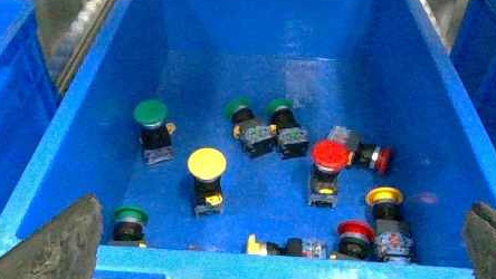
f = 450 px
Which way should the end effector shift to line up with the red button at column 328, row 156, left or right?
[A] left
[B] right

B

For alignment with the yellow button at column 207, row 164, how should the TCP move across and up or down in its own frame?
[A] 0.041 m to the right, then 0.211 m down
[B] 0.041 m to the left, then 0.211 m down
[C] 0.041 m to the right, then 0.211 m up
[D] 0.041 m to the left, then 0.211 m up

B

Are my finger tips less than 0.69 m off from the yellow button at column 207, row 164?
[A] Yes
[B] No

A

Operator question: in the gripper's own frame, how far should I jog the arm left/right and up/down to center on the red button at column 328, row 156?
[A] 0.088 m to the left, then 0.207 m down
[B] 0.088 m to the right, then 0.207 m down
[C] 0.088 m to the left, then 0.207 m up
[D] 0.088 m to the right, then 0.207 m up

B

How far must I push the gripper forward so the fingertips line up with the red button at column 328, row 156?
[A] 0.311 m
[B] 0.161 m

A

